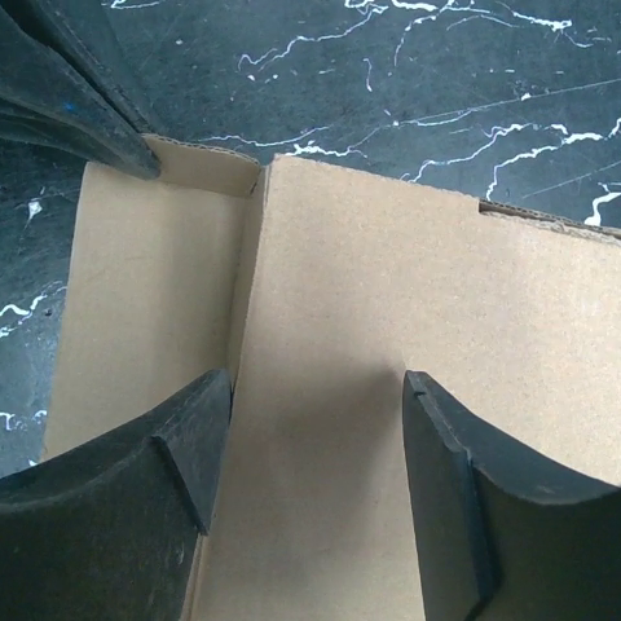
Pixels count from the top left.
The side-to-side move that centers the gripper on the cardboard @ (602, 335) is 9 cm to the right.
The forward distance from the fingertips along the gripper's pointing direction to the cardboard @ (602, 335) is 2 cm.
